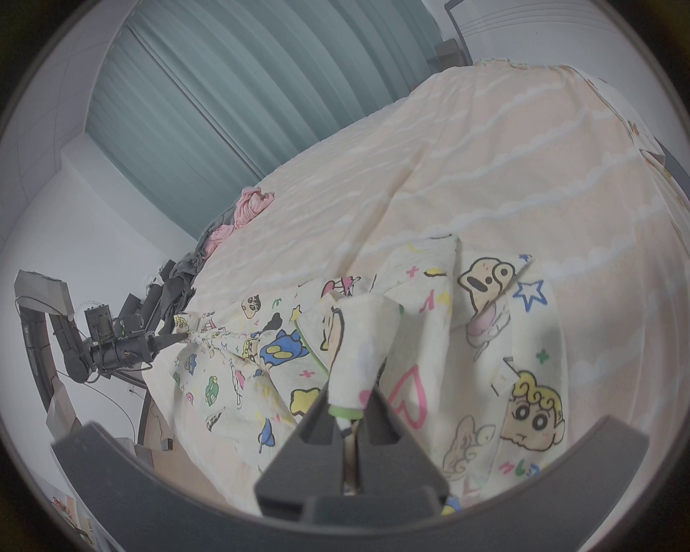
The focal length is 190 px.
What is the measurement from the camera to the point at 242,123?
3.564 feet

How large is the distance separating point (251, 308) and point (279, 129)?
59.32 inches

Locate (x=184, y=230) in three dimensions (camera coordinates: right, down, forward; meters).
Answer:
(-2.223, -0.639, 2.044)

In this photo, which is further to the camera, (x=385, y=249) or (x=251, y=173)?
(x=251, y=173)

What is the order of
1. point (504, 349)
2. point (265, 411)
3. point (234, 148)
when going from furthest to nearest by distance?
point (234, 148), point (265, 411), point (504, 349)

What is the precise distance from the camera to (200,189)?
155.2cm

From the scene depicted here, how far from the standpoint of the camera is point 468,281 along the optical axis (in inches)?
4.62

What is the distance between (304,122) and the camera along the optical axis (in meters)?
1.11

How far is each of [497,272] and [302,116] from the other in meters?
1.56

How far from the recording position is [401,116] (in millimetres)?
407

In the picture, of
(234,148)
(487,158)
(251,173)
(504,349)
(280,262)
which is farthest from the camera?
(251,173)

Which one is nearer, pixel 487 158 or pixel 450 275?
pixel 450 275

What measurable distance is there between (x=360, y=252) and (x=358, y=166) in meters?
0.28

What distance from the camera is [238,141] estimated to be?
1.20 metres

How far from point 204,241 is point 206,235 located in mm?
32

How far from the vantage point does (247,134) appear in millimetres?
1161

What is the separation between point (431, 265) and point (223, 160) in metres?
1.97

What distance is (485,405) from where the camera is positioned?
3.20 inches

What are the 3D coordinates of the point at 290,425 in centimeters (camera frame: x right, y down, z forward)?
(-3.9, 10.7, 10.8)

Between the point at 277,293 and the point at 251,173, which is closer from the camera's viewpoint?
the point at 277,293

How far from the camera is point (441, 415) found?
3.66 inches

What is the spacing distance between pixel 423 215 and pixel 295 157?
116.2 centimetres

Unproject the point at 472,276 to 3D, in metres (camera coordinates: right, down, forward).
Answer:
(0.091, 0.000, 0.118)
